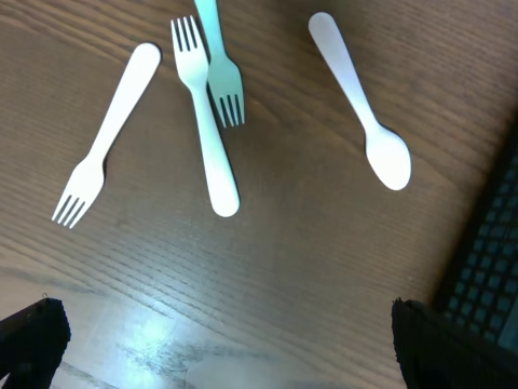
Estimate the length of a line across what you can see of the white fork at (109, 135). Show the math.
Actual span ≈ 16.4 cm
Opposite edges: (64, 224), (155, 45)
Span in the image = √((155 − 64)² + (224 − 45)²) = 201 px
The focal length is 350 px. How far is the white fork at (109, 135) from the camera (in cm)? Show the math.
Depth = focal length × actual span / span in the image = 350 × 16.4 / 201 = 28.6 cm
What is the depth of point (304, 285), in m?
0.289
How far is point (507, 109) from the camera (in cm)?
29.3
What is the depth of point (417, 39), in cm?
29.2
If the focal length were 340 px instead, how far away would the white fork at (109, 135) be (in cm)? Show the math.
Depth = focal length × actual span / span in the image = 340 × 16.4 / 201 = 27.7 cm
